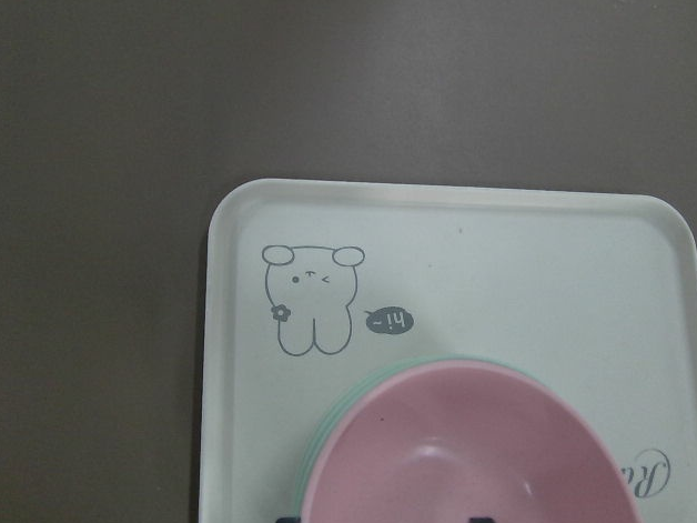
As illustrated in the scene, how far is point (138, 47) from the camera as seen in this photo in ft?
1.01

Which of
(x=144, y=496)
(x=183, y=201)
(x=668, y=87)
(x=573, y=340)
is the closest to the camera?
(x=144, y=496)

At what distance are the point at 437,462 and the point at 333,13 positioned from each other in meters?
0.28

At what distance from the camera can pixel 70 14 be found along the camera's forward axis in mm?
306

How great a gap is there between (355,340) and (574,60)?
0.819 ft

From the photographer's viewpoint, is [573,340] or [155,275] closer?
[155,275]

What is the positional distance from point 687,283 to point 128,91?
14.60 inches

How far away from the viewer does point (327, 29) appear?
332 millimetres

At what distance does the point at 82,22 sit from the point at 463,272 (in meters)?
0.27

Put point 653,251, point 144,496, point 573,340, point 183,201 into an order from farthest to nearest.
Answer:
point 653,251
point 573,340
point 183,201
point 144,496

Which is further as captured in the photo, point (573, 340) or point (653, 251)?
point (653, 251)

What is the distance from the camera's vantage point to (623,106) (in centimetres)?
36.2

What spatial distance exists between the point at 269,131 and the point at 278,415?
0.543 feet

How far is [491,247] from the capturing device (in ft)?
1.05

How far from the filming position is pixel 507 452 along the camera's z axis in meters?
0.27

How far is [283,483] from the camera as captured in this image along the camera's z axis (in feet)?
0.90

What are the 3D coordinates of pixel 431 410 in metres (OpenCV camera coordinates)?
(0.041, 0.075, 0.258)

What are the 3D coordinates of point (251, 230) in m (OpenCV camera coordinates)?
(-0.056, -0.018, 0.297)

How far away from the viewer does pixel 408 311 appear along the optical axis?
0.30m

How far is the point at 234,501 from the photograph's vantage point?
26.7 centimetres

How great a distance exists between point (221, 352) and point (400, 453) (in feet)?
0.36

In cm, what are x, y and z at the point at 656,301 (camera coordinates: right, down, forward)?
(20.0, 2.6, 33.4)

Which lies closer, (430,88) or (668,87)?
(430,88)
